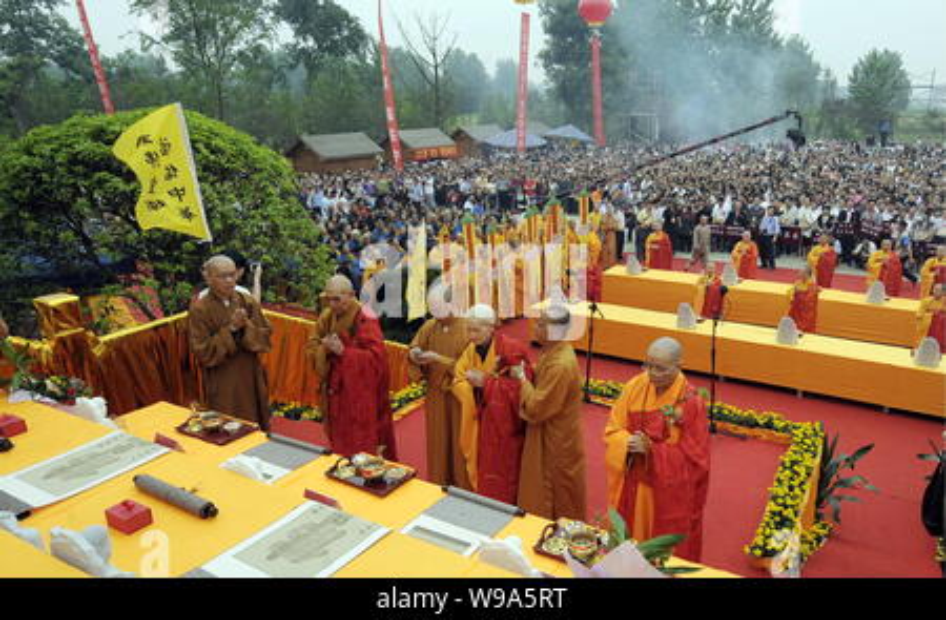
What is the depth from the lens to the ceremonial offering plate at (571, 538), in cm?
278.1
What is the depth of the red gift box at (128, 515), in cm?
275.6
